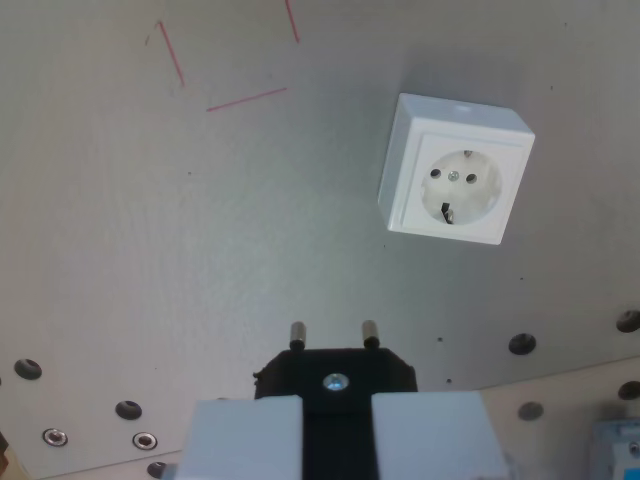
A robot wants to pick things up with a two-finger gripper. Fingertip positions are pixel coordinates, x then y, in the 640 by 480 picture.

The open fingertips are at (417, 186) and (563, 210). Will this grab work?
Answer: No

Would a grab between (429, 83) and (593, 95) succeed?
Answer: No

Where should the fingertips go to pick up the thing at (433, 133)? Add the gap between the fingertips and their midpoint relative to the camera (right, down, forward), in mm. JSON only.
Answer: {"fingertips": [[369, 142], [522, 184]], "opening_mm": 88, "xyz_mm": [67, -44, 325]}

